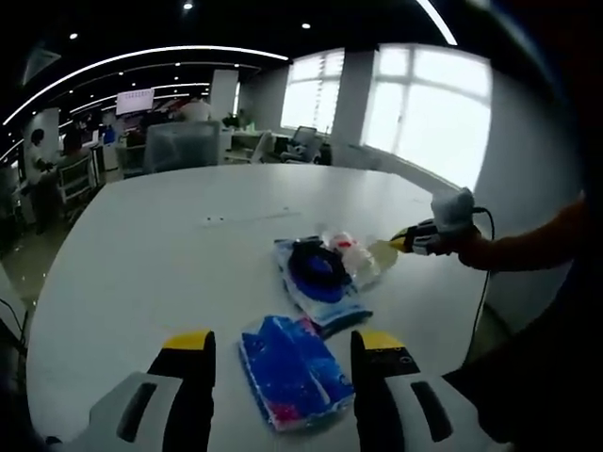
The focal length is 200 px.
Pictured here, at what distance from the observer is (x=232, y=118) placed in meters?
2.986

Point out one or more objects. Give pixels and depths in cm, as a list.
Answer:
- blue tissue pack (294,370): 18.2 cm

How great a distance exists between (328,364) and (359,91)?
3.143m

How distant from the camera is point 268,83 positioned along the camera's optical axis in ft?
12.440

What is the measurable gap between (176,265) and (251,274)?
15.3 centimetres

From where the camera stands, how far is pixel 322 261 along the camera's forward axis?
0.379m

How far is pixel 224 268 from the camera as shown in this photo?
358 millimetres

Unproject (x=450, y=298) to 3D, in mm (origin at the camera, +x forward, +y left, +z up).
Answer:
(344, -374, -142)

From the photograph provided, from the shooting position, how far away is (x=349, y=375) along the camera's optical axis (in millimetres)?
215

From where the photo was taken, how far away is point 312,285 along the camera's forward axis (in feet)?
1.097

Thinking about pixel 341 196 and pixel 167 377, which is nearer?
pixel 167 377

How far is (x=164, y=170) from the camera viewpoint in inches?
35.14

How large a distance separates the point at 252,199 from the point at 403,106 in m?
2.439

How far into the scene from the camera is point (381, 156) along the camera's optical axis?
226.4 centimetres

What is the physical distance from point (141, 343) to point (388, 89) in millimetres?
3087

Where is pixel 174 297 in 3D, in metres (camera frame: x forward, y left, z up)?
(0.284, 0.197, -0.100)

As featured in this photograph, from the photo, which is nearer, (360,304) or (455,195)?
(455,195)

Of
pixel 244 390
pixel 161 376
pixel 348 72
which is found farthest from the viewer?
pixel 348 72
